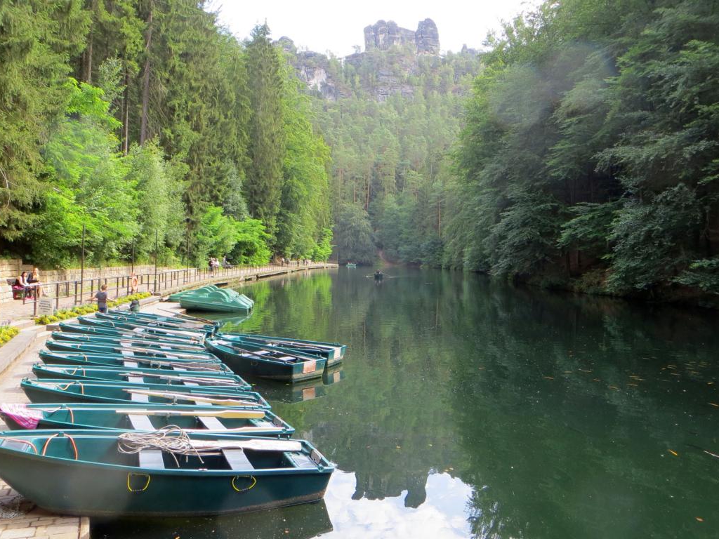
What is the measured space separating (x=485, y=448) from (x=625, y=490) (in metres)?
1.96

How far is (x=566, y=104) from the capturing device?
1042 inches

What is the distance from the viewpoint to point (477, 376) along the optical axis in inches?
479

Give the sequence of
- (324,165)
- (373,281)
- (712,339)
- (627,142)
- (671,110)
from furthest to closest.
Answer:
1. (324,165)
2. (373,281)
3. (627,142)
4. (671,110)
5. (712,339)

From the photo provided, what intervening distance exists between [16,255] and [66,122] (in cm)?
603

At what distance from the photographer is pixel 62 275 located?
2285 cm

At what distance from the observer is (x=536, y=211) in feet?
104

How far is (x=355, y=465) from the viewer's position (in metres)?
7.21

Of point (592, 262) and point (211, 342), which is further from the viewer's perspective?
point (592, 262)

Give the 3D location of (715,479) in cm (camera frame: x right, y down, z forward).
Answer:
(448, 264, 673)

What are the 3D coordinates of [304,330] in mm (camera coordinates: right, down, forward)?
(-1864, 2074, 17864)

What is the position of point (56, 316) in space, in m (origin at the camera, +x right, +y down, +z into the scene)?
(-8.06, 1.26, 13.98)

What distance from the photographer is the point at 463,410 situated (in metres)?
9.72

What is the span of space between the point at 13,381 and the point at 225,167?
38.7 m

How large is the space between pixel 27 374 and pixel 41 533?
5.69m

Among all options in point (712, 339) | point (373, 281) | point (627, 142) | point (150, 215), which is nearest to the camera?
point (712, 339)

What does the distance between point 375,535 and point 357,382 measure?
6.13m

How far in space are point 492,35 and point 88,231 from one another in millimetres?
32467

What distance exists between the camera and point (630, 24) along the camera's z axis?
24.8 meters

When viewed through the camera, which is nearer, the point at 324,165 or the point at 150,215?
the point at 150,215

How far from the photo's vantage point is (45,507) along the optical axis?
15.0 feet

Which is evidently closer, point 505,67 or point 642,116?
point 642,116

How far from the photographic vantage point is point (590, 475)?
6.92m
